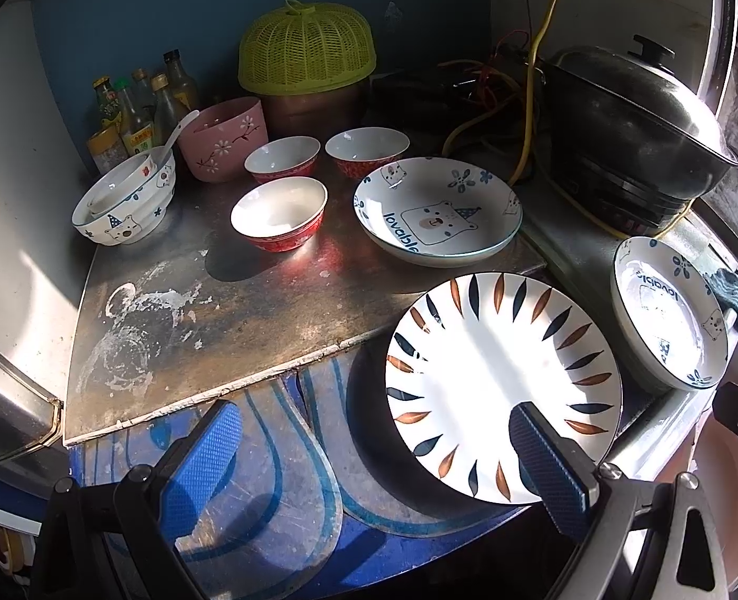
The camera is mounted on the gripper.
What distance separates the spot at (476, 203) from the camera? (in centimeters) About 36.4 centimeters
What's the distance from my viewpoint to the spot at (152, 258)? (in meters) About 0.375 meters
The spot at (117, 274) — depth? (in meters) About 0.366 meters
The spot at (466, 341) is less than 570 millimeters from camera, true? Yes
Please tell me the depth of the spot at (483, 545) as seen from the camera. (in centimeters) About 18.9 centimeters
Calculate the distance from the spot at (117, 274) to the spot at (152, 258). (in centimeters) About 6.8 centimeters
